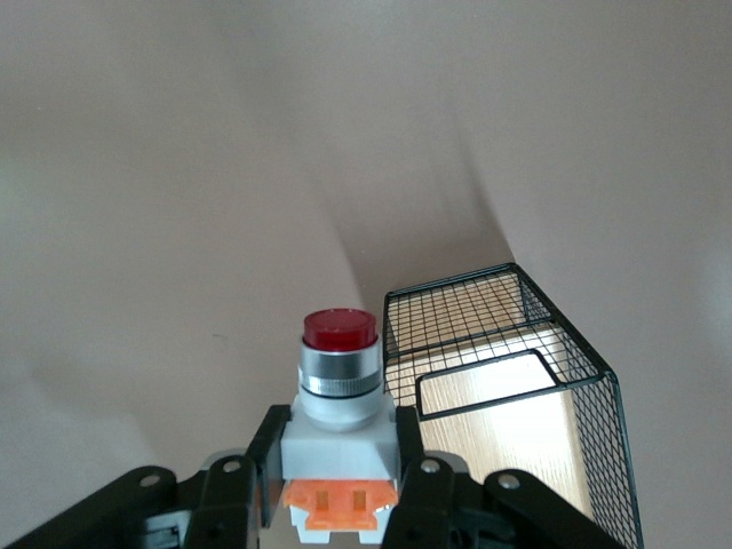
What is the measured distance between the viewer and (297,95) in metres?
0.471

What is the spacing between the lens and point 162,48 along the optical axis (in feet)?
1.528

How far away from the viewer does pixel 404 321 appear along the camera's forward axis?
0.460 meters

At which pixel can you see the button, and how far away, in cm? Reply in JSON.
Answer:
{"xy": [337, 400], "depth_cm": 13.6}

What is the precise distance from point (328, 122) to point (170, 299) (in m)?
0.292

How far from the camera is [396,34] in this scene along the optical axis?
44.7cm

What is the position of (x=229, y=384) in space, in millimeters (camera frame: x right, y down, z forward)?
(-186, 140, 587)

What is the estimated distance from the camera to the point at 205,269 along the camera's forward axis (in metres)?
0.539

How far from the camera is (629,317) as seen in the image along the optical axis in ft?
1.714

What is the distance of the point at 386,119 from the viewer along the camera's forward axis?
47.3cm

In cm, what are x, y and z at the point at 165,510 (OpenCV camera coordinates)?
(-4.9, 5.6, 10.6)

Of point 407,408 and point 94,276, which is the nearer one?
point 407,408

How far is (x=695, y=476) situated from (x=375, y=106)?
24.69 inches

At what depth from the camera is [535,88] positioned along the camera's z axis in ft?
1.490

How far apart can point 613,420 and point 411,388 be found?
0.467 ft

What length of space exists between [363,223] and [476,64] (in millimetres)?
203

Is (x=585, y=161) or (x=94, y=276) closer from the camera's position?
(x=585, y=161)
